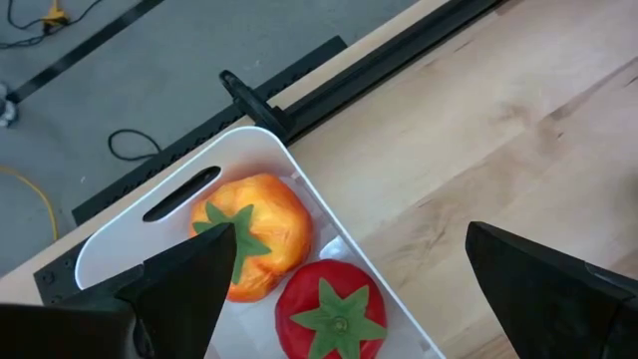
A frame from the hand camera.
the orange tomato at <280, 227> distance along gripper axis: 7 centimeters
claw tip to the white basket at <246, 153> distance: 11 centimeters
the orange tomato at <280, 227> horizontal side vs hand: left
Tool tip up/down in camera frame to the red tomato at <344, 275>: down
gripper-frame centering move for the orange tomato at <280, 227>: left by 3 centimeters, then down by 3 centimeters
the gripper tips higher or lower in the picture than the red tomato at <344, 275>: higher
